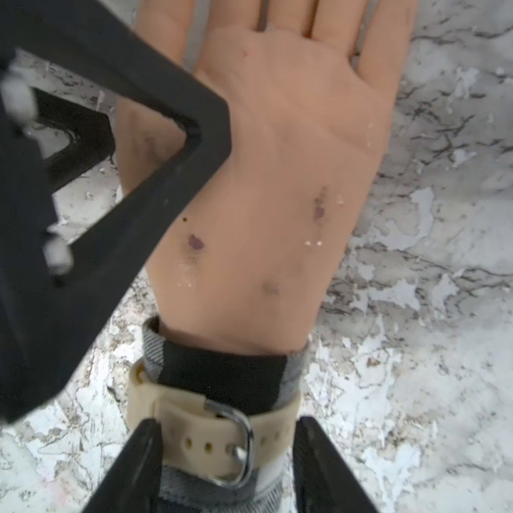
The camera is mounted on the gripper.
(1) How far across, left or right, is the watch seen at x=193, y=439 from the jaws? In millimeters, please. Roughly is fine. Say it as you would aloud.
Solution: Left eight millimetres.
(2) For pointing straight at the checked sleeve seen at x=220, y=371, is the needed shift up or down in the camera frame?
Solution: Up.
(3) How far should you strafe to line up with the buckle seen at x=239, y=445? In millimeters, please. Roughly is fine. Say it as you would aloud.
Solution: Right five millimetres.
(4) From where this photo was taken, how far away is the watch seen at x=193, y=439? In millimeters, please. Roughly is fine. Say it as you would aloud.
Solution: Ninety-six millimetres.
